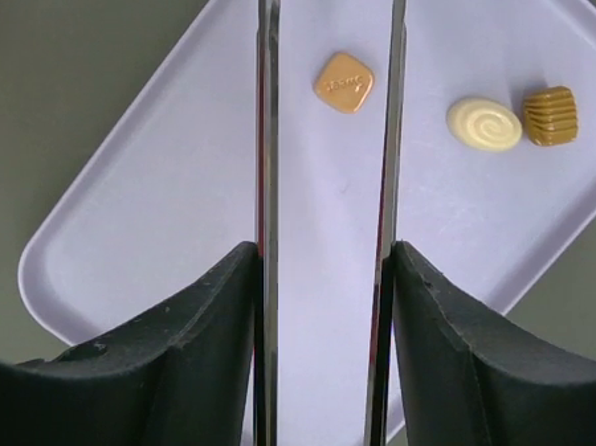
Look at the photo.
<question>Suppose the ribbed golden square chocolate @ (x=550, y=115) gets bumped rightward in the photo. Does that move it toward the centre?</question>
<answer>no</answer>
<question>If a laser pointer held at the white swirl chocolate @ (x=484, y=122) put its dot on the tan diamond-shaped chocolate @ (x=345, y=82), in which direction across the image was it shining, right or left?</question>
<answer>left</answer>
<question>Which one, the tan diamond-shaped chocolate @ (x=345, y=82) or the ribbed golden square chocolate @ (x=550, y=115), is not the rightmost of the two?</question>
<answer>the tan diamond-shaped chocolate</answer>
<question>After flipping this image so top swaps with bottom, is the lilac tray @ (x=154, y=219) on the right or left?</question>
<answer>left</answer>
